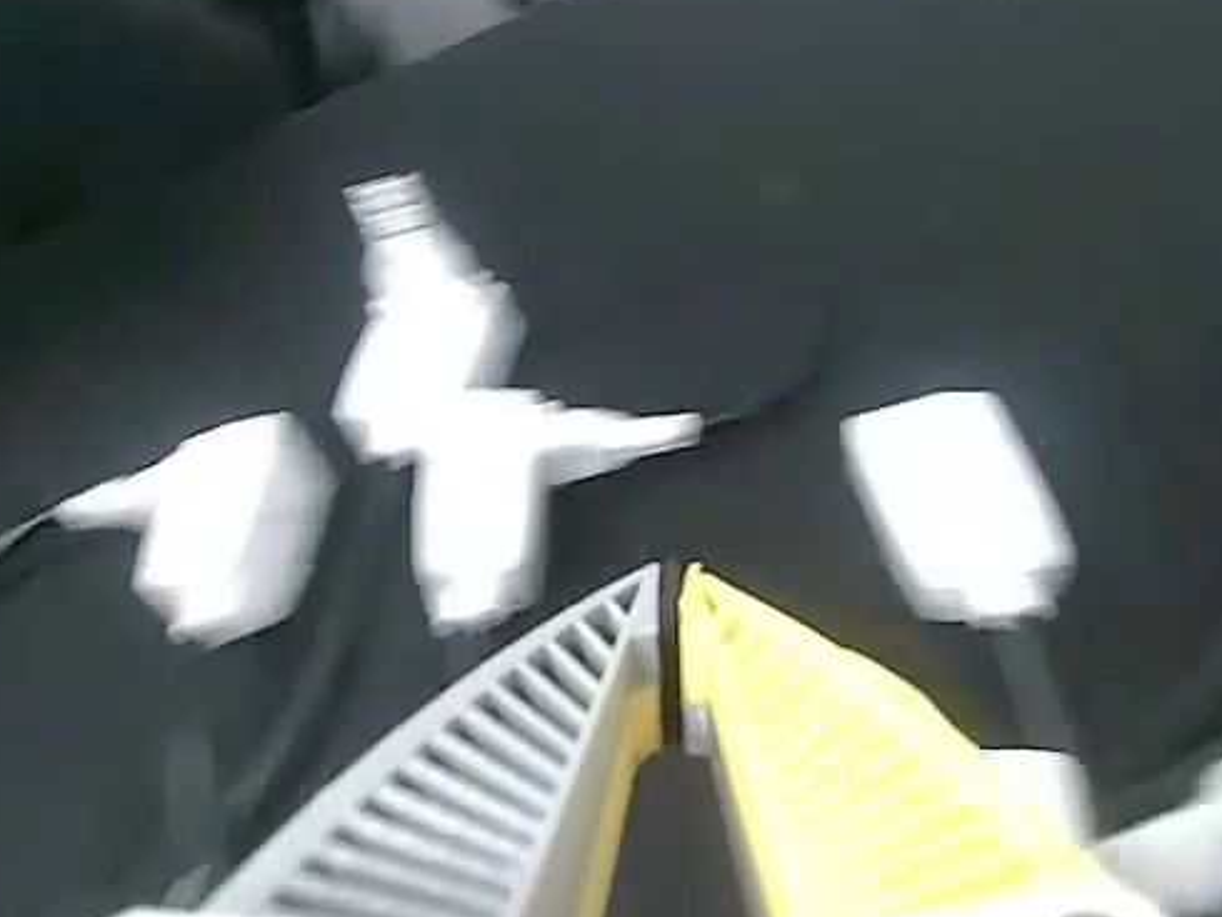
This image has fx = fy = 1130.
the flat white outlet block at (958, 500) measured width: 43 mm
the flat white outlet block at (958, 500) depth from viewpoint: 247 mm
